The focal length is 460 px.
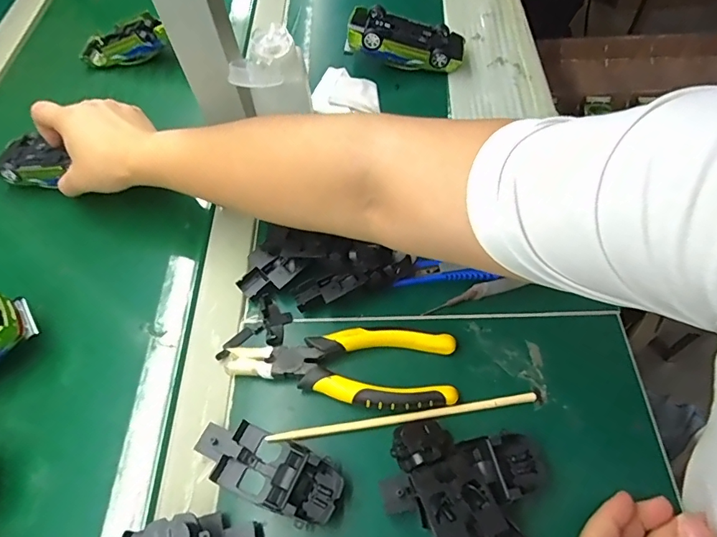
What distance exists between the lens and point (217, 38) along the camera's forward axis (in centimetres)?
35.4

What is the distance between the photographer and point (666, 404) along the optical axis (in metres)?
0.514

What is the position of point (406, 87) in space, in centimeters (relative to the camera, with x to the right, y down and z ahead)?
(5.3, -20.1, 51.3)

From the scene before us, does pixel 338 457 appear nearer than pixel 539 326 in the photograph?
Yes

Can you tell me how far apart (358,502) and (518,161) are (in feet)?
0.772

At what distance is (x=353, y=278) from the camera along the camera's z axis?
36.5cm

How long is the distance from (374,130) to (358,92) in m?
0.257

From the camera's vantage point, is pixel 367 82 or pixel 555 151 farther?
pixel 367 82

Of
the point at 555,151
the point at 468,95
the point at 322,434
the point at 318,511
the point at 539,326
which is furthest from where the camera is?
the point at 468,95

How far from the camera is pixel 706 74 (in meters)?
0.870

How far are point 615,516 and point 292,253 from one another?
270 mm

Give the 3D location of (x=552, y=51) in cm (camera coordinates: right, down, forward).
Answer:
(35.0, -39.2, 83.3)

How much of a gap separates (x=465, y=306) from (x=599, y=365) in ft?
0.346

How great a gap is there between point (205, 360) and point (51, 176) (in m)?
0.250

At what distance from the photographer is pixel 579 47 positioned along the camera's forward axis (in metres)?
0.861

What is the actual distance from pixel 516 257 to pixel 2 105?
60.9cm

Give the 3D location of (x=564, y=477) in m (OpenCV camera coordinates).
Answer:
(0.136, 0.138, 0.305)

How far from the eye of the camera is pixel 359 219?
0.991ft

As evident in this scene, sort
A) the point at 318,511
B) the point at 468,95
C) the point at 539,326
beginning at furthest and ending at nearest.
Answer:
the point at 468,95, the point at 539,326, the point at 318,511

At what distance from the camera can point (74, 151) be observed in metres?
0.390

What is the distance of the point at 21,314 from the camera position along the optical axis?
36.4 cm

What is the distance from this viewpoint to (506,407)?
0.328 meters

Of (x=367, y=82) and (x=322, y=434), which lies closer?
(x=322, y=434)
